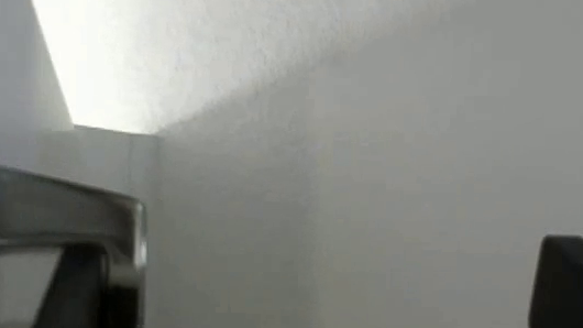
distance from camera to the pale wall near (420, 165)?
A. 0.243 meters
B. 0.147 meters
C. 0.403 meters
C

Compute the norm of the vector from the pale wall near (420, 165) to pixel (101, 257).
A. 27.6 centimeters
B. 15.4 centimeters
A

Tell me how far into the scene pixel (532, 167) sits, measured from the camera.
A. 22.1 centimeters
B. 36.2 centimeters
B

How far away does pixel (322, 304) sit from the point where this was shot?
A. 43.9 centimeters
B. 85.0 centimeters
A

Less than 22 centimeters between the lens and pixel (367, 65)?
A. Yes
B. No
B

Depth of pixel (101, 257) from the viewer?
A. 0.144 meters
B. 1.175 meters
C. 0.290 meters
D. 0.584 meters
A

